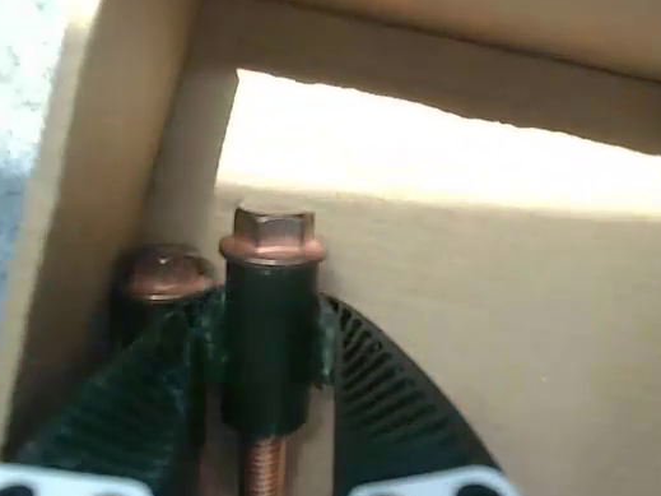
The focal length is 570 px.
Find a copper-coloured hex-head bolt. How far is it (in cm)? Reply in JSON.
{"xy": [266, 240], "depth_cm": 10.9}
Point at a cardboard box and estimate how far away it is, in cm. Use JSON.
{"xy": [257, 51], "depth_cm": 13.4}
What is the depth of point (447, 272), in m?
0.137
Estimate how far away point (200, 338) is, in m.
0.109
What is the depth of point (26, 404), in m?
0.088
